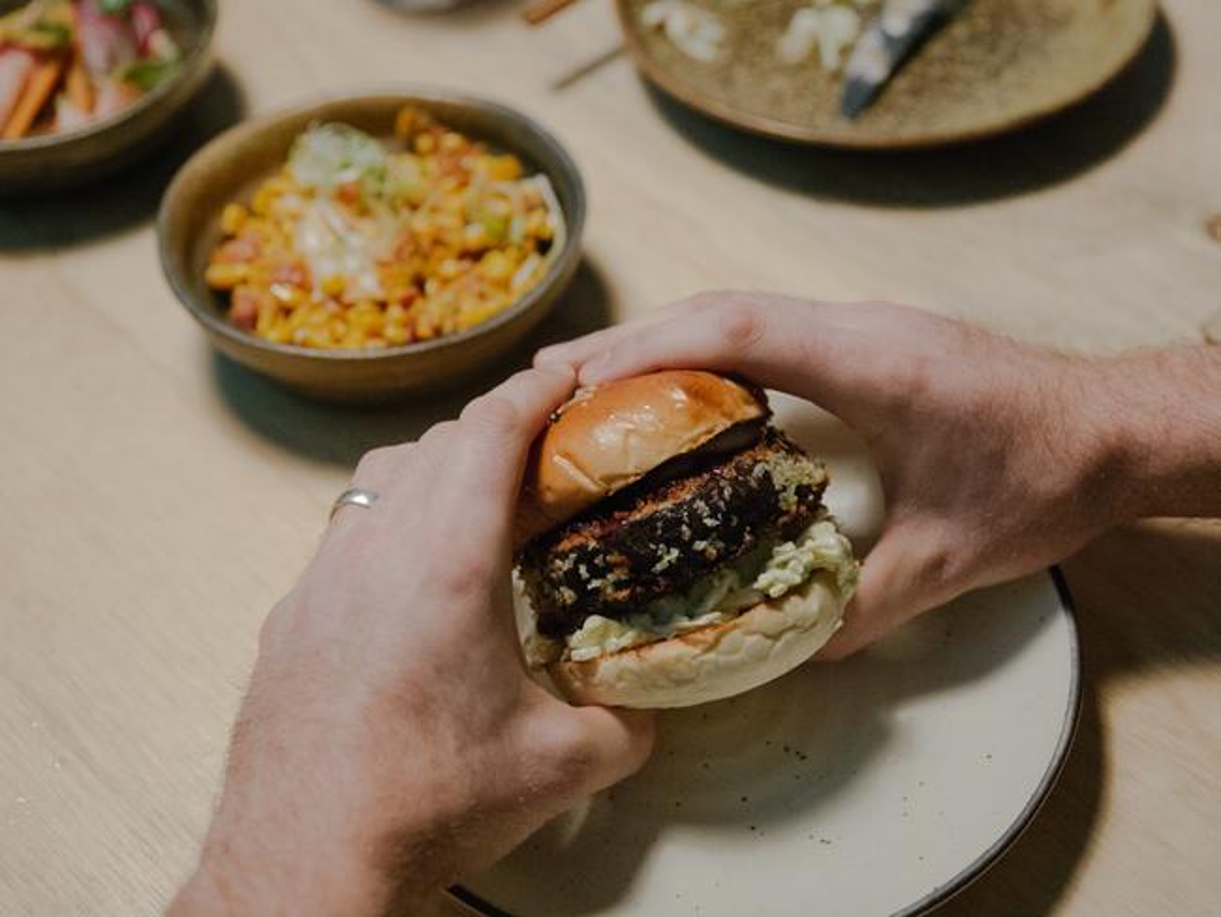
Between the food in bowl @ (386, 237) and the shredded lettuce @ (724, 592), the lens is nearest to the shredded lettuce.
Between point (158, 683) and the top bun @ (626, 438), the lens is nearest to the top bun @ (626, 438).
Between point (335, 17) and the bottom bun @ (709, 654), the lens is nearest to the bottom bun @ (709, 654).
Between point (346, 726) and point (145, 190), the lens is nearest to point (346, 726).
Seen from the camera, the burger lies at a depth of 49 cm.
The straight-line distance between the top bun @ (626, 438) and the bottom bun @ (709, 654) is 6 cm.
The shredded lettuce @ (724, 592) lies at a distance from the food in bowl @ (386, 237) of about 23 cm.
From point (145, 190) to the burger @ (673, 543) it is 37 cm.
